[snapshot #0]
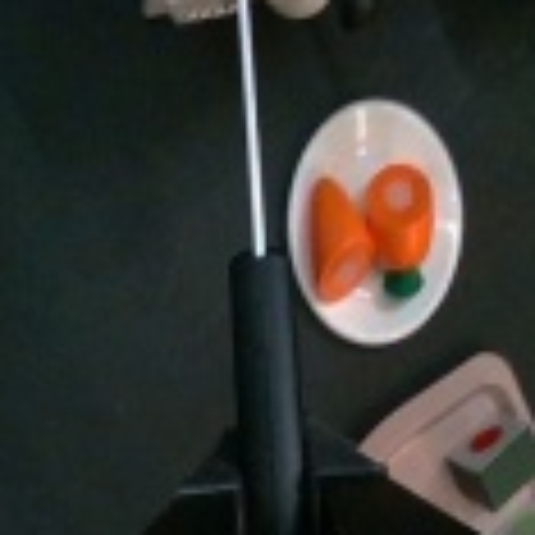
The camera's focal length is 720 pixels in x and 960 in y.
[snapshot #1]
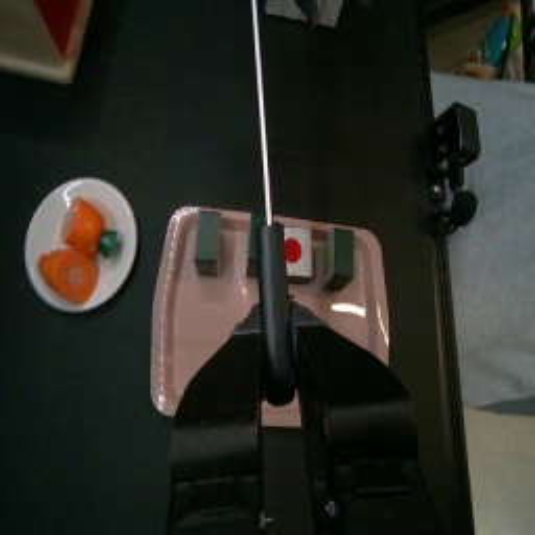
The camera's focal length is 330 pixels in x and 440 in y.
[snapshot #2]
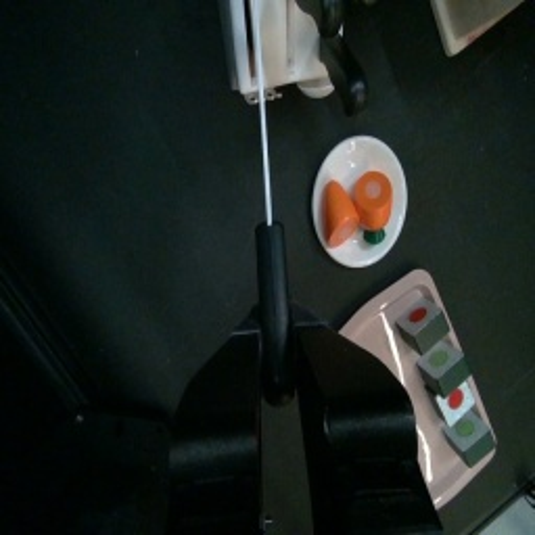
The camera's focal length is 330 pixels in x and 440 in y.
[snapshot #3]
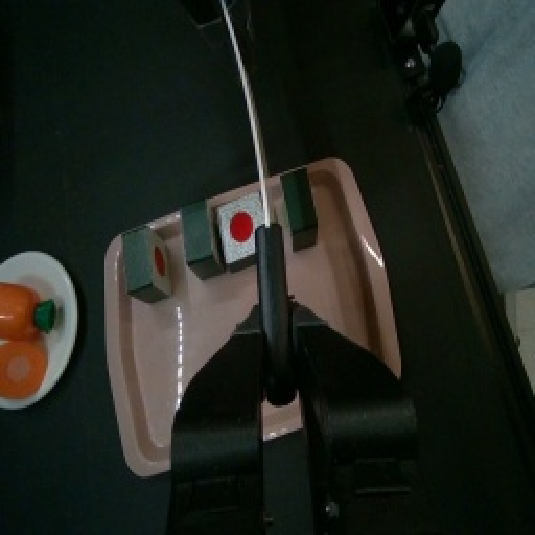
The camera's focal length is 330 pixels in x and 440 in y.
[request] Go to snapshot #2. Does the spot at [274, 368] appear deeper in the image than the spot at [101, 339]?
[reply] no
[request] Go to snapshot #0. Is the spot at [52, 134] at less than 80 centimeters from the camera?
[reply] yes
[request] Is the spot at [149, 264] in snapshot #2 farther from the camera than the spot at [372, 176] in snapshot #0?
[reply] no
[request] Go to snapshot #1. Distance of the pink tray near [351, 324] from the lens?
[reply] 31.4 centimeters
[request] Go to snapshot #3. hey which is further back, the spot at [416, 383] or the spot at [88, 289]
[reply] the spot at [88, 289]
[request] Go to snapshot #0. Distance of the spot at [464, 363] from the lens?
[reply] 40.3 centimeters
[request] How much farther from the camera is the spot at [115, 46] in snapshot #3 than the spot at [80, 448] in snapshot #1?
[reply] 4.3 centimeters
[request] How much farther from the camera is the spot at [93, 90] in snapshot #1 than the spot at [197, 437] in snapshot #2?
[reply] 26.9 centimeters
